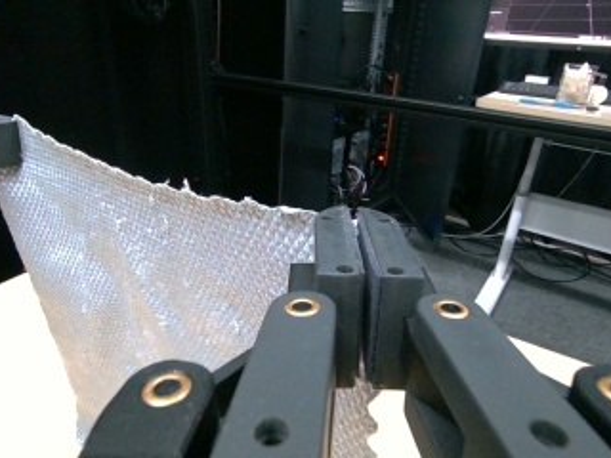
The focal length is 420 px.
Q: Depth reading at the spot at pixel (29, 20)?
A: ~0.94 meters
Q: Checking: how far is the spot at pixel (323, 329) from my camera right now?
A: ~0.06 meters
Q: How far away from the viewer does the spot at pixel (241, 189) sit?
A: ~1.68 meters
